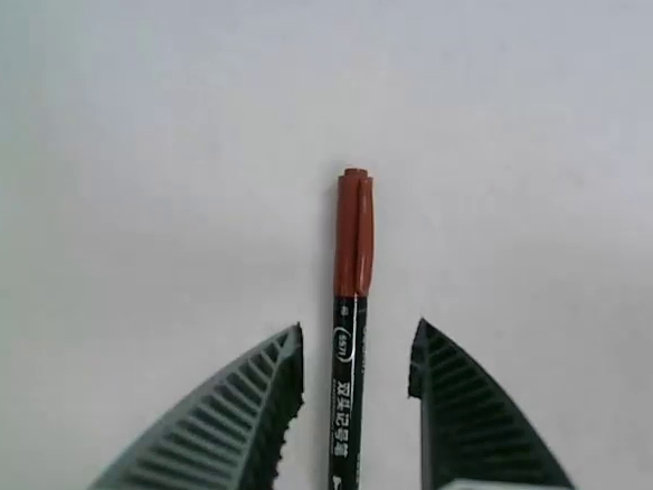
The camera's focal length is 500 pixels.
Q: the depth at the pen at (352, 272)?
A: 7.0 inches
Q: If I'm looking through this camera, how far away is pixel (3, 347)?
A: 8.0 inches
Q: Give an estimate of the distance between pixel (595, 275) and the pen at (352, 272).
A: 3.5 inches
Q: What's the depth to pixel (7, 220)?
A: 8.0 inches
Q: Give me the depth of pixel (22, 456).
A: 8.0 inches
